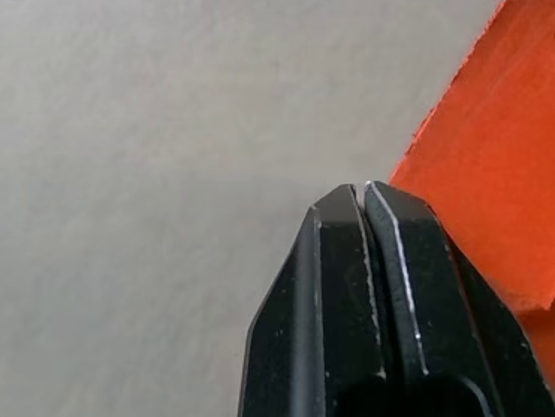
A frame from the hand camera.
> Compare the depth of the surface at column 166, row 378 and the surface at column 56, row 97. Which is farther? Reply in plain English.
I'd go with the surface at column 56, row 97.
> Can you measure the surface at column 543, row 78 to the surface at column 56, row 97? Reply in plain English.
Straight line: 9.9 cm.
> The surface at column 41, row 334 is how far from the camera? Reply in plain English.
11.0 cm.
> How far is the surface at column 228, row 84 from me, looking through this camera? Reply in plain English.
It's roughly 12.0 cm from the lens.
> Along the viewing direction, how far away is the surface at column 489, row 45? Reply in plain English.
It's about 11.4 cm away.
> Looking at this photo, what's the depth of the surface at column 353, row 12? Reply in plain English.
Estimated at 12.1 cm.
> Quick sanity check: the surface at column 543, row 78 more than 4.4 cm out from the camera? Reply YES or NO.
YES
